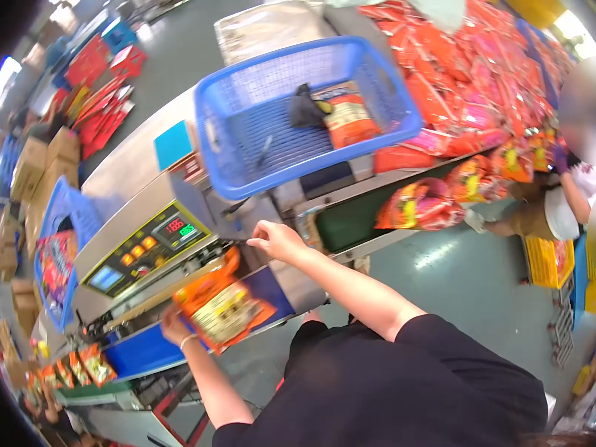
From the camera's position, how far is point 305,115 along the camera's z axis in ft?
2.192

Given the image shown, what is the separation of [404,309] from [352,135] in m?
0.523

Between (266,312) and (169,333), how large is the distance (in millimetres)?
273

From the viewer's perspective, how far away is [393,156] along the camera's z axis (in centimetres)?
66.1

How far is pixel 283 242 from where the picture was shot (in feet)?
1.481

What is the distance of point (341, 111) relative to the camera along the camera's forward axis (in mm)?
657

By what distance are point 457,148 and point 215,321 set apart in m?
0.859

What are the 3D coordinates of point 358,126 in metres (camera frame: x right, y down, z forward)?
(0.182, -0.303, 0.648)

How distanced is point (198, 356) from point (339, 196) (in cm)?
56.4

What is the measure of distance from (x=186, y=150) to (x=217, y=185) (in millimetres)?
248

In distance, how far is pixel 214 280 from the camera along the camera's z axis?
1.688 ft

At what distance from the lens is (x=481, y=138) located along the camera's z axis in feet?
1.846

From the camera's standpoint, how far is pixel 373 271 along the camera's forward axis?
1.341 meters

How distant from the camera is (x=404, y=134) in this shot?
50.6 centimetres

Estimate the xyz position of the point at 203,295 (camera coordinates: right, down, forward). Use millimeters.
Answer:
(-235, 175, 509)

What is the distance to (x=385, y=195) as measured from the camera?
67.8 centimetres

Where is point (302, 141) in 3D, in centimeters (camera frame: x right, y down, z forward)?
(1.1, -26.6, 71.4)
